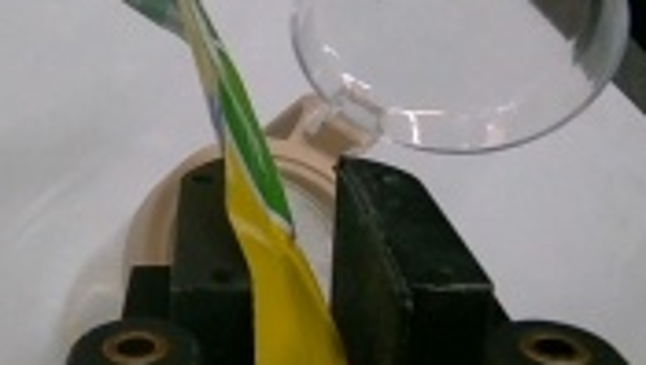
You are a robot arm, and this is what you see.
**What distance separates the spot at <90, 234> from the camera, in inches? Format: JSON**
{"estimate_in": 11.4}

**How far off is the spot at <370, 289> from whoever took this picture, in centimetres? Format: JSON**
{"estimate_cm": 9.0}

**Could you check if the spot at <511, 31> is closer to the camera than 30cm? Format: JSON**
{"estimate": true}

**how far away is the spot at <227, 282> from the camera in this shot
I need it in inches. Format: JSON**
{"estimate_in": 3.3}

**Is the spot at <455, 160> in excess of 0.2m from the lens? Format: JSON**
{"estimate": true}

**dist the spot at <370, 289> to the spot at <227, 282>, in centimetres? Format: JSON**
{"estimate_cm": 1.6}

